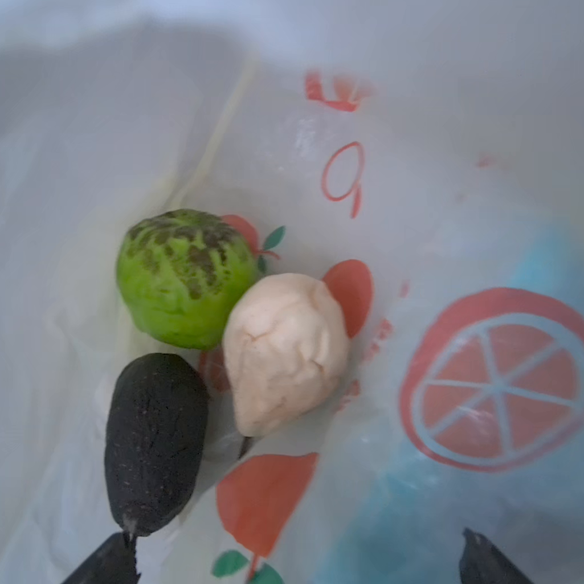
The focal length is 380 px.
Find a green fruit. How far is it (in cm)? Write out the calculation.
Position in the image: (187, 269)
Edge pixels: (146, 332), (216, 216)
Size in pixels = sqrt((216 - 146)^2 + (332 - 216)^2) = 135 px
Real size ≈ 6.9 cm
Distance from the camera = focal length * real size / size in pixels = 380 * 6.9 / 135 = 19.4 cm
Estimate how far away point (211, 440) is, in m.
0.208
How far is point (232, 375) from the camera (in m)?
0.184
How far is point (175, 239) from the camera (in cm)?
19.6
